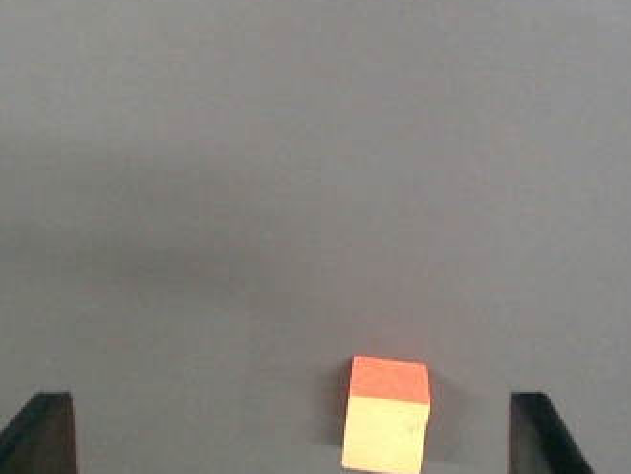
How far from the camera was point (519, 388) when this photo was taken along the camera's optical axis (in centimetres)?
61.5

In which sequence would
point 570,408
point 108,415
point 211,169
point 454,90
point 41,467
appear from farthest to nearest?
point 108,415, point 570,408, point 211,169, point 454,90, point 41,467

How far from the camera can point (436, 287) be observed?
59.3cm

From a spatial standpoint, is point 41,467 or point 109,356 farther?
point 109,356

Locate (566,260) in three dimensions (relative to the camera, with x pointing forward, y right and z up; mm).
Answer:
(576, 195, -18)

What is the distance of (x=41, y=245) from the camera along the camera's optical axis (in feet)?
2.008

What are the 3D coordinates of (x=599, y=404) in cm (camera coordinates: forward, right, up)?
(61.3, 23.1, -13.5)

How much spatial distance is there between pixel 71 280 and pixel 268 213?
0.579 feet

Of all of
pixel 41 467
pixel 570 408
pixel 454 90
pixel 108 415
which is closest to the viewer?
pixel 41 467

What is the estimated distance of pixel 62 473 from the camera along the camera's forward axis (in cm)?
15.4

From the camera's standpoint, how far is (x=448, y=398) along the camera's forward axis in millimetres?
623

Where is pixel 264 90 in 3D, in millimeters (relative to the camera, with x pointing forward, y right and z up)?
(554, -38, 111)

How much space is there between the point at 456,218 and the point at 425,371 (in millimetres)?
128

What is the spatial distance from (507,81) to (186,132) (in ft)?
0.809

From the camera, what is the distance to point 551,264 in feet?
1.897

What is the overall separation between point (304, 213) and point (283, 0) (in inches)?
6.43

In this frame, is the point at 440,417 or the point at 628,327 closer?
the point at 628,327

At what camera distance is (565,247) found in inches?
22.55

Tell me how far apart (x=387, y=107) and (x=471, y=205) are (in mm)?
100

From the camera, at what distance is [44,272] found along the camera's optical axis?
619 mm

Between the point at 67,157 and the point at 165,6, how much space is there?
0.145 m

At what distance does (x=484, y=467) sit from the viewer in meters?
0.641
